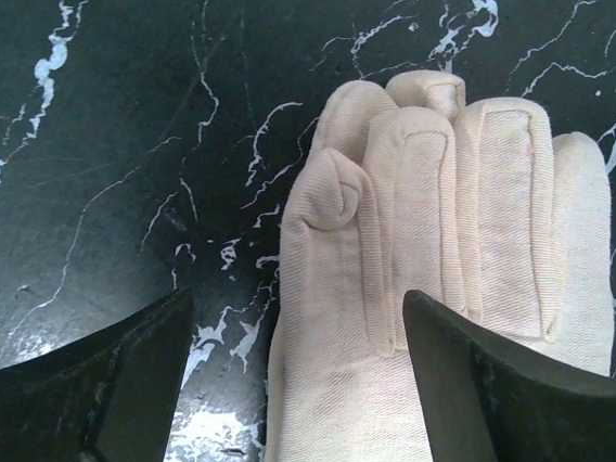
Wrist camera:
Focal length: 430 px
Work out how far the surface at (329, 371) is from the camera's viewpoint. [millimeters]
148
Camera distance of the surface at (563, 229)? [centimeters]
16.4
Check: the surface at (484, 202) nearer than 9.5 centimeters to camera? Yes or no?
no
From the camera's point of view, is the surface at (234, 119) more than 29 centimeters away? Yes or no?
no
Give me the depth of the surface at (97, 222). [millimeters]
158
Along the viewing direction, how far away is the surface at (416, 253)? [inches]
6.0
